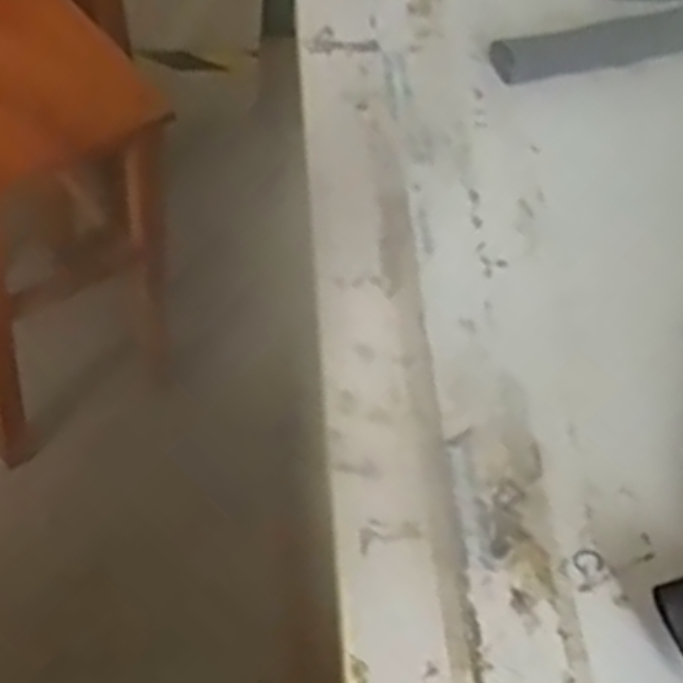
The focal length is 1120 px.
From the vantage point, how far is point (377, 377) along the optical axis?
52.3 centimetres

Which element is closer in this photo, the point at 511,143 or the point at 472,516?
the point at 472,516

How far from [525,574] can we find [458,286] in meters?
0.164

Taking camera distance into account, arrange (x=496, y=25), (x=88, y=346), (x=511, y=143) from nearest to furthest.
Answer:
(x=511, y=143) → (x=496, y=25) → (x=88, y=346)

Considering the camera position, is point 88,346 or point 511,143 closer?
point 511,143

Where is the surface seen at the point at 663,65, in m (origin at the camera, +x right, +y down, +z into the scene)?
(0.193, -0.165, 0.700)

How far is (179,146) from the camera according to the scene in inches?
80.82

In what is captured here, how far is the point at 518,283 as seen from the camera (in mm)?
577

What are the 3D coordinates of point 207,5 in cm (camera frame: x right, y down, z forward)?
(-28.9, -71.9, 246.2)

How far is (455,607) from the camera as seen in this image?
0.446m

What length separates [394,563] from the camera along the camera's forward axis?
0.459 m

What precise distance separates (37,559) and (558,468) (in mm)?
984

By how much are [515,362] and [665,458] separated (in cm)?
8.2

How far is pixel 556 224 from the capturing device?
0.609m

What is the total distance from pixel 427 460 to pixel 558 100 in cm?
27.9

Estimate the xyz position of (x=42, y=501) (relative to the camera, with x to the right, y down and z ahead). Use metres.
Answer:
(-0.375, 0.201, 1.381)

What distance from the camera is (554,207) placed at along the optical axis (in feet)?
2.026

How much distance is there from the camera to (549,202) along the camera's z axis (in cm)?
62.0

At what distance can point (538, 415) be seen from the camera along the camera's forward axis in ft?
1.697

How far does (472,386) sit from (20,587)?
94.6 cm

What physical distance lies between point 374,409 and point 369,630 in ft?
0.365

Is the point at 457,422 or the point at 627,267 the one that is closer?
the point at 457,422

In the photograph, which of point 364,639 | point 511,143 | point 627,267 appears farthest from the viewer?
point 511,143
